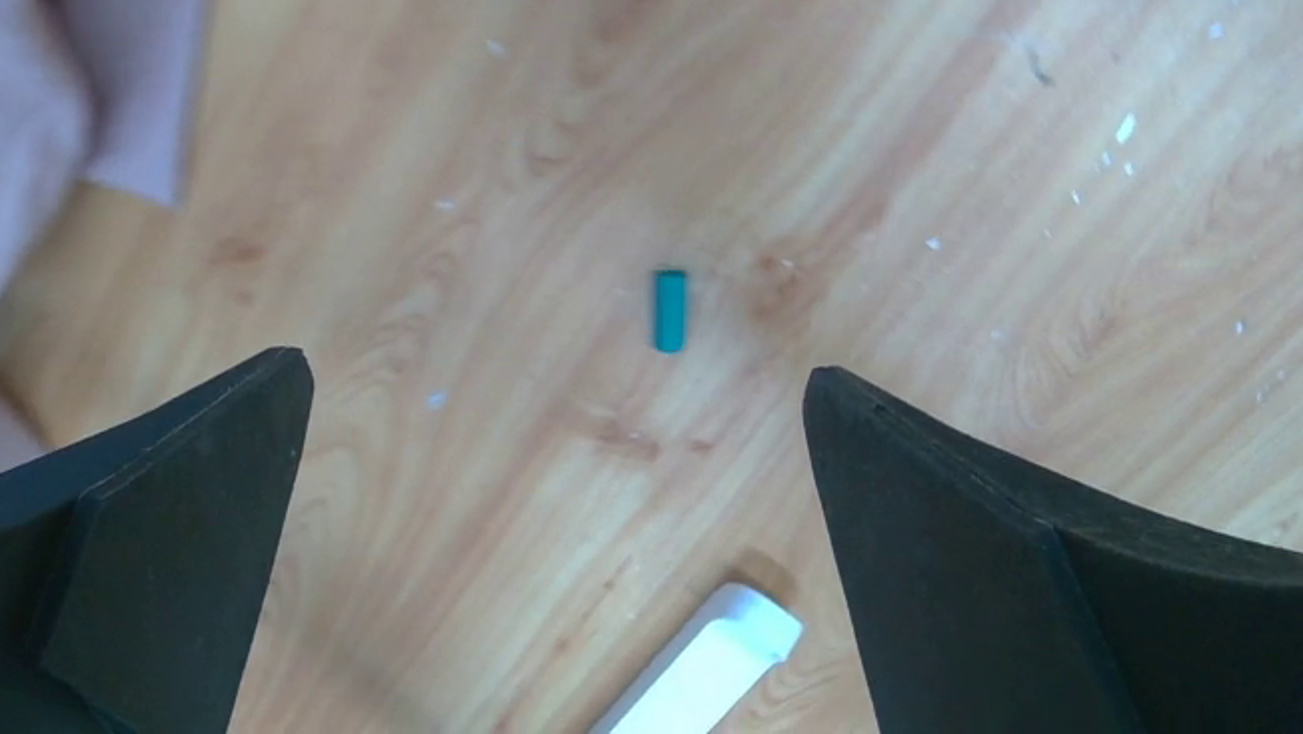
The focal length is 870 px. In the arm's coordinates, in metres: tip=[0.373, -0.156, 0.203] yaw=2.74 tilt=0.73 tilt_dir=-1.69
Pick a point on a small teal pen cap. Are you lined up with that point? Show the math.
Small teal pen cap: at (668, 311)
Where the gripper would land if lowered vertically: (677, 229)
Gap right in the picture ≈ -0.002 m
Gap up in the picture ≈ -0.029 m
Picture right, in the arm's axes = (cos(yaw), sin(yaw)) = (cos(2.74), sin(2.74)) = (-0.920, 0.391)
Picture up, in the arm's axes = (-sin(yaw), cos(yaw)) = (-0.391, -0.920)
Move = gap right × picture right + gap up × picture up = -0.002 × (-0.920, 0.391) + (-0.029) × (-0.391, -0.920) = (0.013, 0.026) m
Target = tip + move = (0.373, -0.156) + (0.013, 0.026) = (0.386, -0.130) m
Distance to move = √(0.013² + 0.026²) = 0.029 m
Lined up (within 0.02 m)? 0.029 ≥ 0.02, so no
